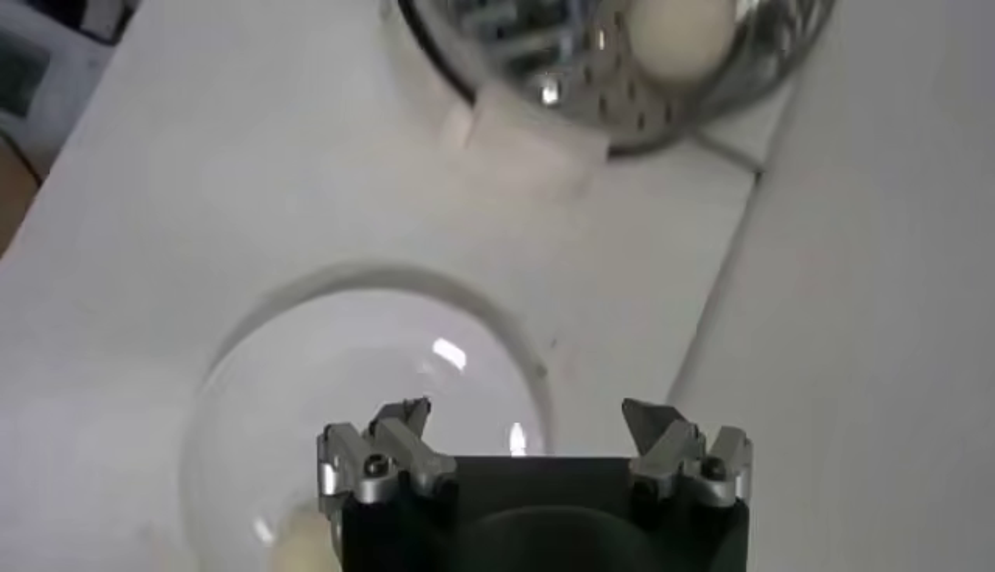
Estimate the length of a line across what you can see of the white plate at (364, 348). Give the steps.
Real size: about 29.1 cm
Opposite edges: (180, 479), (502, 345)
Size in the image = sqrt((502 - 180)^2 + (479 - 345)^2) = 349 px
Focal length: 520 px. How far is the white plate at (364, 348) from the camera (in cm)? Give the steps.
Distance = focal length * real size / size in the image = 520 * 29.1 / 349 = 43.4 cm
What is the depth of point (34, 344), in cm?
40.0
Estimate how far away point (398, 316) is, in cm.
45.9
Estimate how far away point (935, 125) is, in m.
0.648
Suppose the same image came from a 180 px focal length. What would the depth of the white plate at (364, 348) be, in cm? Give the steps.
Distance = focal length * real size / size in the image = 180 * 29.1 / 349 = 15.0 cm
